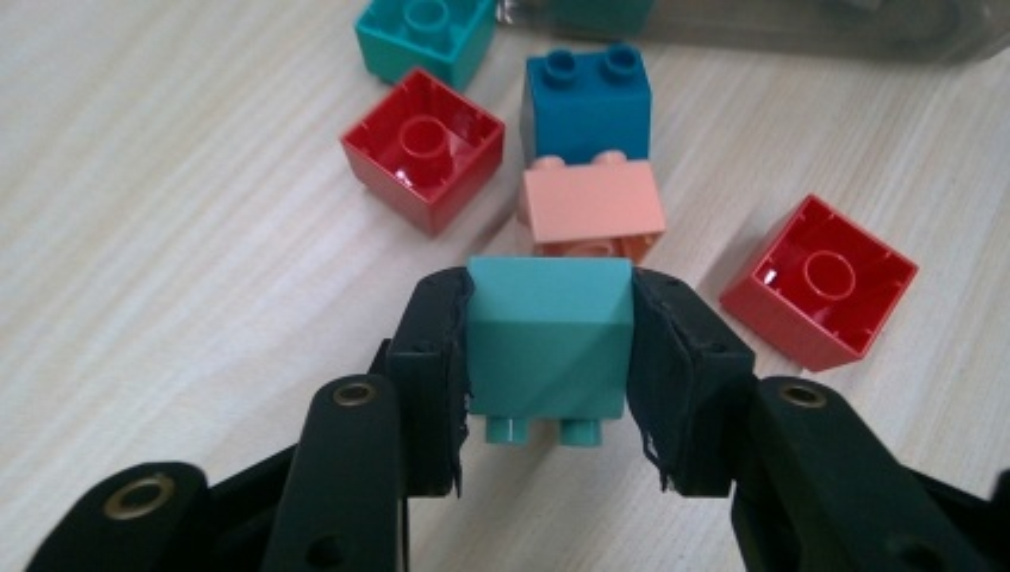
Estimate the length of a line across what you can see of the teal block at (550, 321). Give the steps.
Real span ≈ 2.9 cm
Edges: (550, 258), (550, 418)
Span in the image = 418 − 258 = 160 px
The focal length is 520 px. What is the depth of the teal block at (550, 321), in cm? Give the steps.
Depth = focal length × real span ÷ span in the image = 520 × 2.9 ÷ 160 = 9.4 cm
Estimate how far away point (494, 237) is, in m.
0.153
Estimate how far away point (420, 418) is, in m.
0.075
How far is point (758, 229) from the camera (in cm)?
15.7
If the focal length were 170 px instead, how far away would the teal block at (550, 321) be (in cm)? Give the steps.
Depth = focal length × real span ÷ span in the image = 170 × 2.9 ÷ 160 = 3.1 cm
